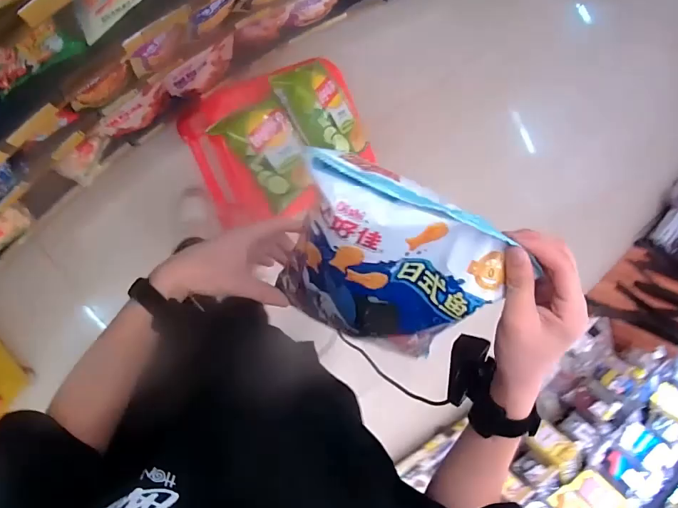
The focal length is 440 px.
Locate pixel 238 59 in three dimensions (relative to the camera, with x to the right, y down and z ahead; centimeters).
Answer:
(-24.4, -52.0, 105.2)

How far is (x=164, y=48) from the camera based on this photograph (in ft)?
2.25

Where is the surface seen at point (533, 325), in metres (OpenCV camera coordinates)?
(0.139, 0.045, 0.286)

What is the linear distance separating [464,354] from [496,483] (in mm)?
130

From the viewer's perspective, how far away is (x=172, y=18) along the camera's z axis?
0.58m

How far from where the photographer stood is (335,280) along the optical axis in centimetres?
33.4

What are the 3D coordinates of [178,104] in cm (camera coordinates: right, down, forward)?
(-41.6, -41.7, 108.2)

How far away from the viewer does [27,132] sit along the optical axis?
1.736 feet

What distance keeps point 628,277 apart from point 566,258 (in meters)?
1.69

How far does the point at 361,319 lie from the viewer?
0.35m

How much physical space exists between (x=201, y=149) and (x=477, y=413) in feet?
3.04

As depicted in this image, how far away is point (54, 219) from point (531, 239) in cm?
118.1

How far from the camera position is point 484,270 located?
29.7cm

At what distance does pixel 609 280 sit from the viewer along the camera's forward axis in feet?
5.23

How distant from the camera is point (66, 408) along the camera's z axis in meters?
0.31

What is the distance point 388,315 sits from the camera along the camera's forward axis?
346 mm
